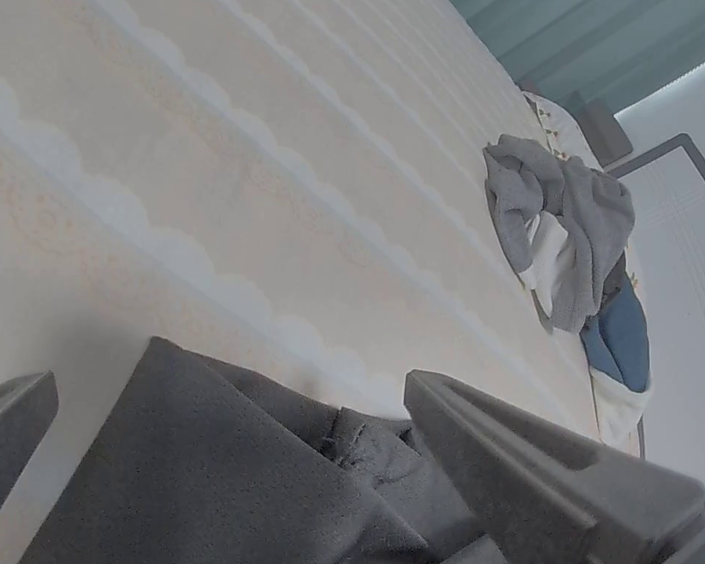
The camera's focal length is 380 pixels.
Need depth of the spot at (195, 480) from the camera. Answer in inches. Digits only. 3.7
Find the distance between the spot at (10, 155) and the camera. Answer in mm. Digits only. 78
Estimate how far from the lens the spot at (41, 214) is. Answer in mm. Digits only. 84
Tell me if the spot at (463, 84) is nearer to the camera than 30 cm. no
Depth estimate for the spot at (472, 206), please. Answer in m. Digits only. 0.353
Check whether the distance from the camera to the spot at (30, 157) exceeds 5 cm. yes
